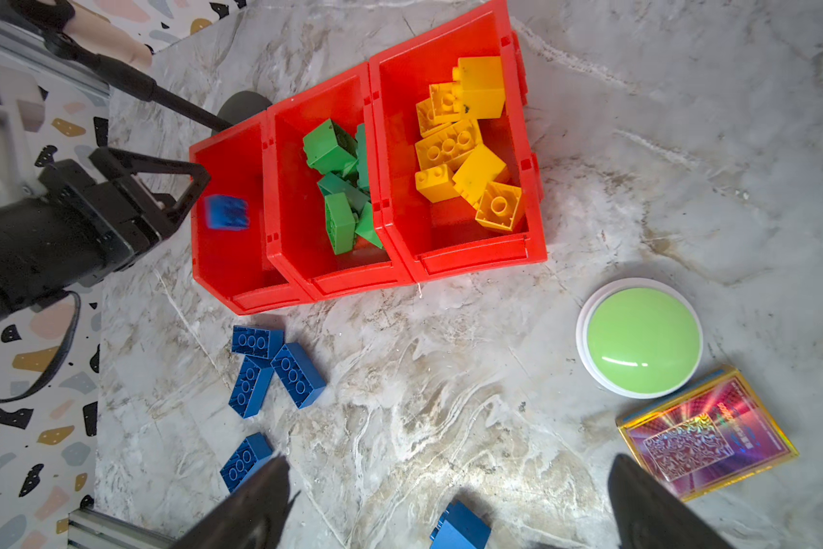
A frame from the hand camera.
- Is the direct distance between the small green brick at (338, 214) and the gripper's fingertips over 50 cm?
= Nope.
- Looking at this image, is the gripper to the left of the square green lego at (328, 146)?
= Nope.
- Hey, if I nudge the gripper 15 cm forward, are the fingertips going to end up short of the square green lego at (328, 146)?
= Yep.
